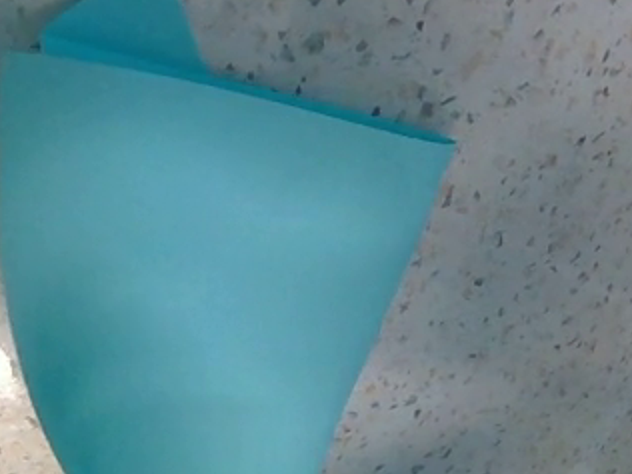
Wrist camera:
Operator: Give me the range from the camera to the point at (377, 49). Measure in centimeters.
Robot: 13.2 centimeters
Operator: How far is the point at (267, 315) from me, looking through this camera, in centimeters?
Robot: 14.1 centimeters
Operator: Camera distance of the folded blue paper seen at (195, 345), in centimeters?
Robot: 13.4 centimeters
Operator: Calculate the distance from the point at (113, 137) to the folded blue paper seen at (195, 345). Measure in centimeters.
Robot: 4.2 centimeters
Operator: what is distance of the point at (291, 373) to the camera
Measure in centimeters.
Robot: 15.1 centimeters
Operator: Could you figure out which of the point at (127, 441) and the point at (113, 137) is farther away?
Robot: the point at (127, 441)
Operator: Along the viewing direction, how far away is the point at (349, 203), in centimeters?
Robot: 14.1 centimeters
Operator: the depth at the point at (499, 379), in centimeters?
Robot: 20.0 centimeters
